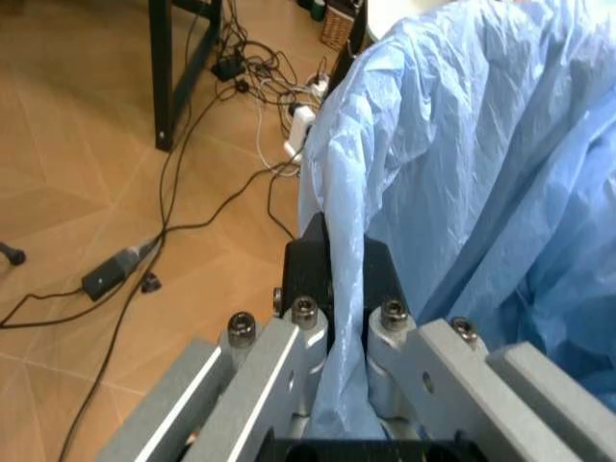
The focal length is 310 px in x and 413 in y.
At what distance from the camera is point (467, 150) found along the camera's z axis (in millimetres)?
135

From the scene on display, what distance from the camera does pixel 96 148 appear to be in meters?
1.085

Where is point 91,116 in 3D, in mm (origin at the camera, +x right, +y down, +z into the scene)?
(-803, -328, 1149)

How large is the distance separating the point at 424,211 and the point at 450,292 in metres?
0.038

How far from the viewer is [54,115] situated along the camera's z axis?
3.625ft

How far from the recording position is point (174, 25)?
161.0 cm

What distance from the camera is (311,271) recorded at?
0.100m

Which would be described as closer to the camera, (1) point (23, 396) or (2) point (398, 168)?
(2) point (398, 168)

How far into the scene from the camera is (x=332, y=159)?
9.9 cm

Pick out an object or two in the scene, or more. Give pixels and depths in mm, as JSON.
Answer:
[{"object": "puffy light-blue bag", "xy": [462, 145], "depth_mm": 133}]

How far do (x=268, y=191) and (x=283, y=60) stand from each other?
2.722 feet

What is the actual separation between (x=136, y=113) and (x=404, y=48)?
4.442 feet

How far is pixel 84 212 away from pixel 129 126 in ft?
1.136

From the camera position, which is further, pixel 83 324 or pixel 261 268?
pixel 261 268

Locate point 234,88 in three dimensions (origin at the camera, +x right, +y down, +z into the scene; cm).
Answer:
(-35.1, -52.7, 149.4)

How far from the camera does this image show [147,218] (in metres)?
1.003

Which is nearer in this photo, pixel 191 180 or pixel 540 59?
pixel 540 59

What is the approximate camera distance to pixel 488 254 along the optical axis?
154 millimetres
